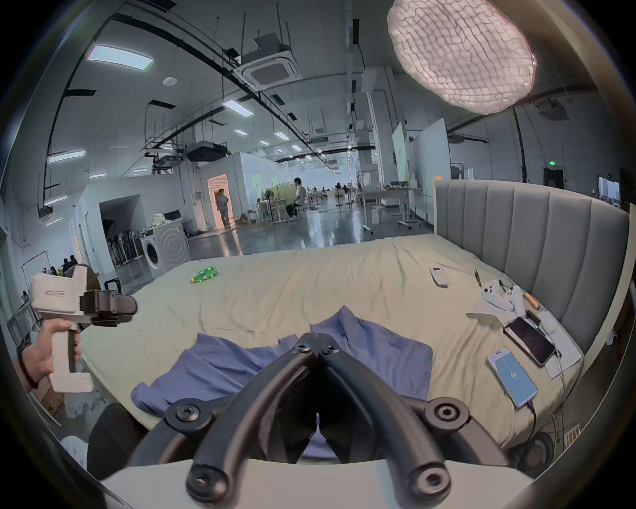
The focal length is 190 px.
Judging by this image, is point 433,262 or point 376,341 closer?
point 376,341

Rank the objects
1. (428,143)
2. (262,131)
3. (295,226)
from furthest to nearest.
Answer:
(262,131) → (295,226) → (428,143)

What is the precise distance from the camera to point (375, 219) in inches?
149.43

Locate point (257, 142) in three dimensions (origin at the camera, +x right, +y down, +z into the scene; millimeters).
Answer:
(-2600, -4788, 6835)

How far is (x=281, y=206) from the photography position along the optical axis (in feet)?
18.524

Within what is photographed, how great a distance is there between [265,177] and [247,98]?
396.9 cm

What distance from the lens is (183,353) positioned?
0.393m

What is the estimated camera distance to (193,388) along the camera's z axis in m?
0.293

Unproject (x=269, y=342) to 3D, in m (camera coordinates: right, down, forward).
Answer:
(-0.127, 0.229, 0.448)

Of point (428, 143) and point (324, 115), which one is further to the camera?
point (324, 115)

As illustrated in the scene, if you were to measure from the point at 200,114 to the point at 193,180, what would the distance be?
2805mm

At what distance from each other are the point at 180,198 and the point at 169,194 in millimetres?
571

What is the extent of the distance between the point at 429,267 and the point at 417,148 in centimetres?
364.1

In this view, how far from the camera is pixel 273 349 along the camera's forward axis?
1.376 ft

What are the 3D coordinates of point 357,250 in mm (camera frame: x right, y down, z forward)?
(218, -26, 1028)

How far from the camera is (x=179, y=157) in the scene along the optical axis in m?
5.553

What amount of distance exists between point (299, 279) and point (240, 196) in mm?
7200

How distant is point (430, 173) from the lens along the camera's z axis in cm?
273.6

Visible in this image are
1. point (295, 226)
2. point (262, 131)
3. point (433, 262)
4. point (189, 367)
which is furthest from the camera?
point (262, 131)

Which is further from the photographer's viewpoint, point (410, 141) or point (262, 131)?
point (262, 131)

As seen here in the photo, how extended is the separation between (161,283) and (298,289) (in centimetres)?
100.6

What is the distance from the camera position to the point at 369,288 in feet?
2.073

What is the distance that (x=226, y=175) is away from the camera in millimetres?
6651
